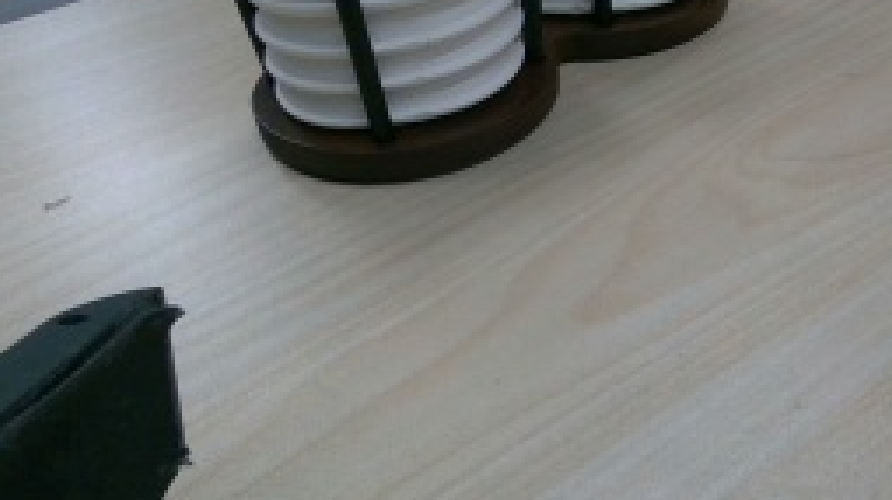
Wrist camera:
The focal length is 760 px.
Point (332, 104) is 2.1 cm above the table.
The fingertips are 4.8 cm off the table.
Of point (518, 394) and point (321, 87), point (518, 394) is lower.
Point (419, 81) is 2.8 cm above the table.
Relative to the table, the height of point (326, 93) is 2.6 cm.
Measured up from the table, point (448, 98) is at 1.9 cm.
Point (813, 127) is 0.0 cm above the table.
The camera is 12.7 cm above the table.
